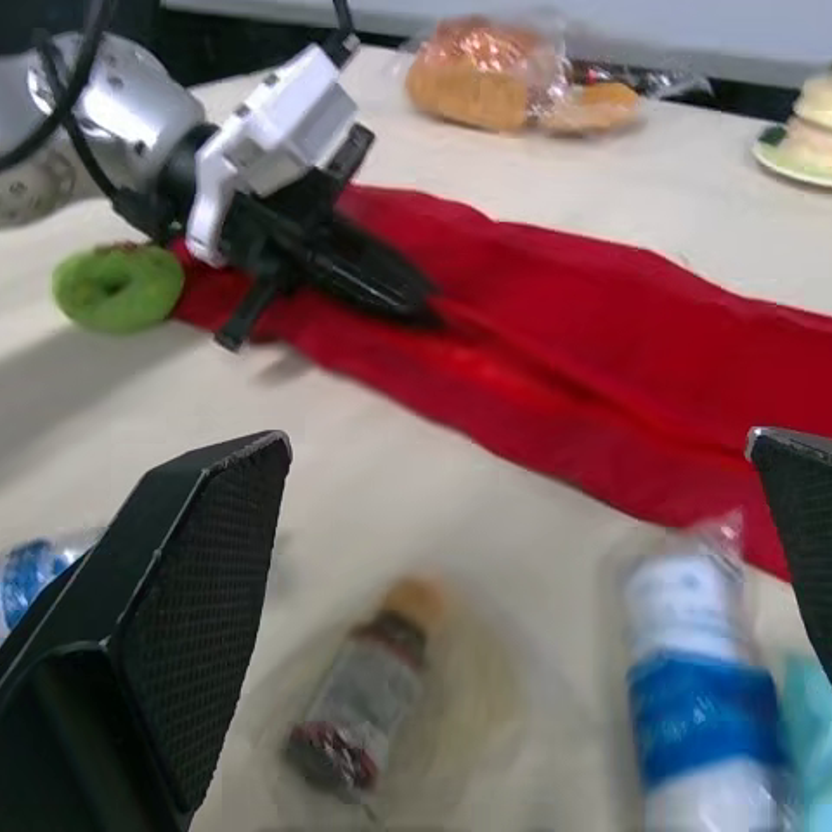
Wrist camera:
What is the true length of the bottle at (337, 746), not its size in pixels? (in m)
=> 0.066
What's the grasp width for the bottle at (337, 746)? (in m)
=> 0.025
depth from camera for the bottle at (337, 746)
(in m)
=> 0.169
